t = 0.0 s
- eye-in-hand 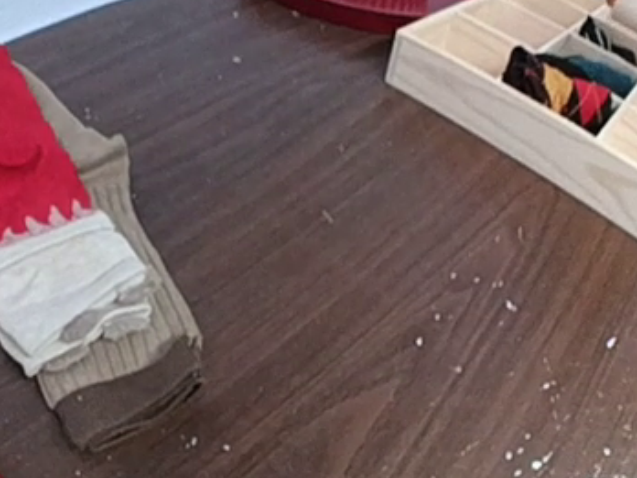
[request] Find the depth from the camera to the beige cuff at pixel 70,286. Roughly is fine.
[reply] 0.29m
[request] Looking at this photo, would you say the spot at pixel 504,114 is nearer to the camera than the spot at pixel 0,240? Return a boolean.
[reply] false
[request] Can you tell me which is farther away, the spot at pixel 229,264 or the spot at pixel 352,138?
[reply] the spot at pixel 352,138
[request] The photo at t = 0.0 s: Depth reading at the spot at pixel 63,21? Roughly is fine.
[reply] 0.51m
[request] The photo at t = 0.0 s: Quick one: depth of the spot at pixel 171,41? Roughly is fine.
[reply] 0.51m
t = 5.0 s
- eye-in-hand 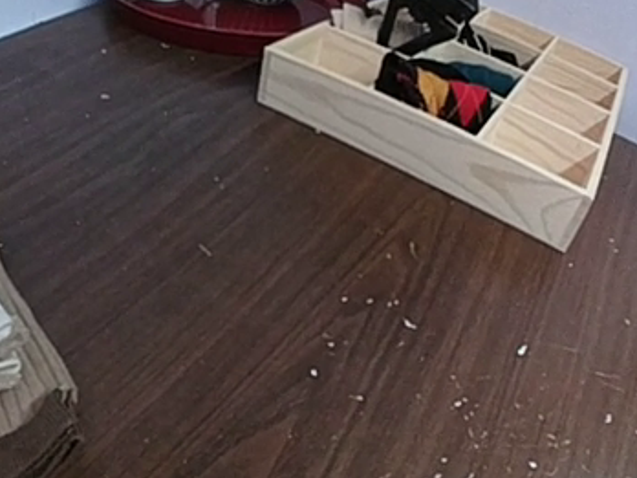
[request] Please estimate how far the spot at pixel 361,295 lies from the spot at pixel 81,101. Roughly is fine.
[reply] 0.27m
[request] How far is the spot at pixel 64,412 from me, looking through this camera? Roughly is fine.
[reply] 0.23m
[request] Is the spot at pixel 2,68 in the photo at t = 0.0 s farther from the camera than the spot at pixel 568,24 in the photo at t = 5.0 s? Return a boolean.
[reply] false
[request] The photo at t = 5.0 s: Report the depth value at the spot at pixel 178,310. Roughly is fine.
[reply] 0.31m
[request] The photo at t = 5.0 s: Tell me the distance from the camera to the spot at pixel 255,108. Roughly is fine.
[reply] 0.48m
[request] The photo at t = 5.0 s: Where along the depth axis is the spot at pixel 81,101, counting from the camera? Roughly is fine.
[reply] 0.45m
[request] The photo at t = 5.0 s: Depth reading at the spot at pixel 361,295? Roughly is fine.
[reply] 0.35m
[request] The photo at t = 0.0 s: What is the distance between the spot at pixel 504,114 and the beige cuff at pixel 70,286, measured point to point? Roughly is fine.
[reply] 0.33m
